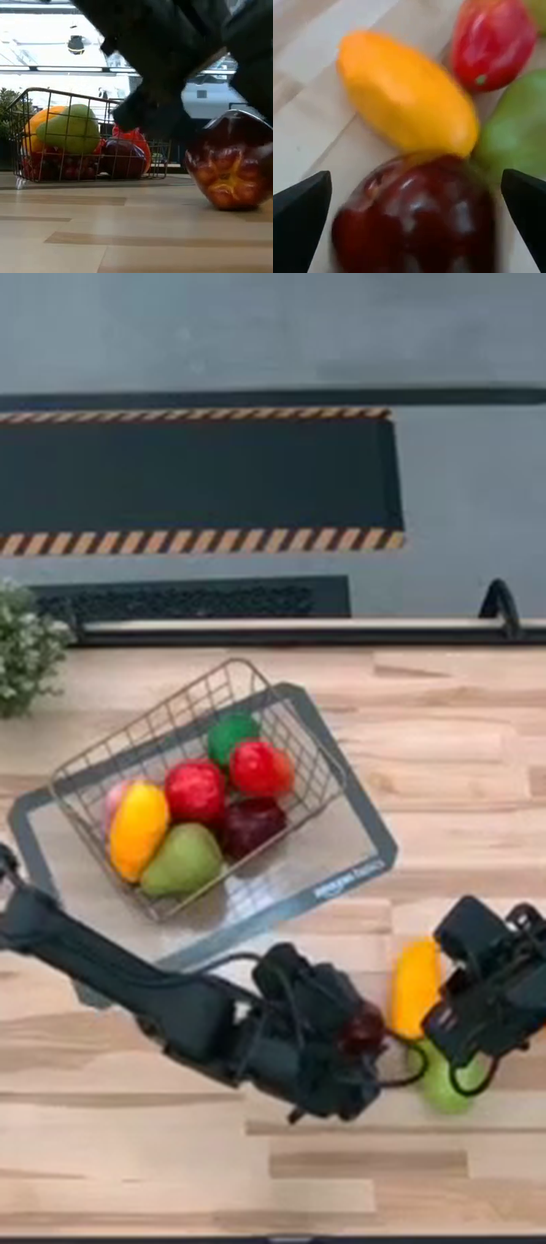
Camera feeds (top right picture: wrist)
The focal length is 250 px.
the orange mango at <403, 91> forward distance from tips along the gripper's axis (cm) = 4.1
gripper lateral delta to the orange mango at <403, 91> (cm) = left 0.5
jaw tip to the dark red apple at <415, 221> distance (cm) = 2.6
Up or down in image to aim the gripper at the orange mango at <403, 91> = up
